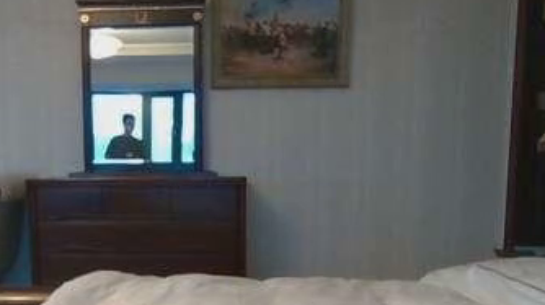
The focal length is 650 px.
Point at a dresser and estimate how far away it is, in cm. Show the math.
Location: (159, 225)
Edges: (32, 232), (244, 221)
Size in pixels = √((244 − 32)² + (232 − 221)²) = 212 px
Actual size ≈ 111.5 cm
Depth = focal length × actual size ÷ size in pixels = 650 × 111.5 ÷ 212 = 341.9 cm
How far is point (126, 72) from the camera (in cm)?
371.6
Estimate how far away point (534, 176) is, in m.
3.535
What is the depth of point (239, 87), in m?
3.730
